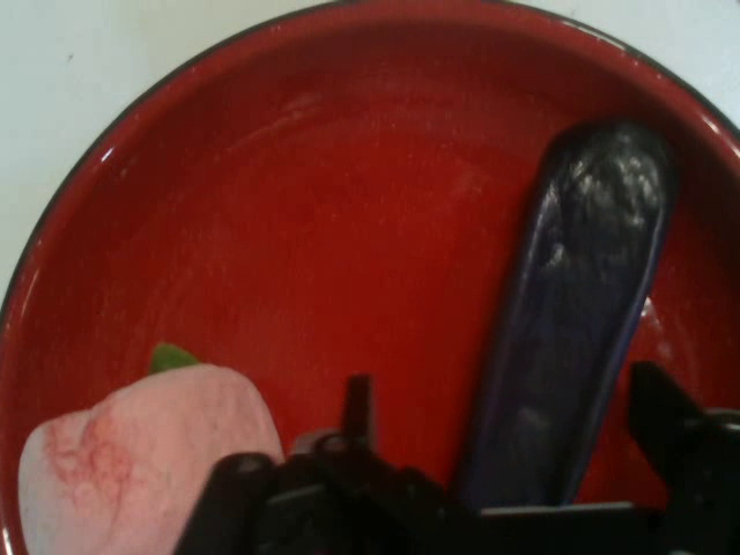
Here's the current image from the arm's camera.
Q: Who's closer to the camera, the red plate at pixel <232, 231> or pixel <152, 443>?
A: pixel <152, 443>
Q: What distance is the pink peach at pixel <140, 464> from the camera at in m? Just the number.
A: 0.170
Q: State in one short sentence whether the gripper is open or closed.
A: The gripper is open.
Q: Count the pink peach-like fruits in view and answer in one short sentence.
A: There is one pink peach-like fruit.
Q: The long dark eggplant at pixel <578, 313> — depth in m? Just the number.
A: 0.189
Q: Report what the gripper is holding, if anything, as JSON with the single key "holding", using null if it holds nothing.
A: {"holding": null}
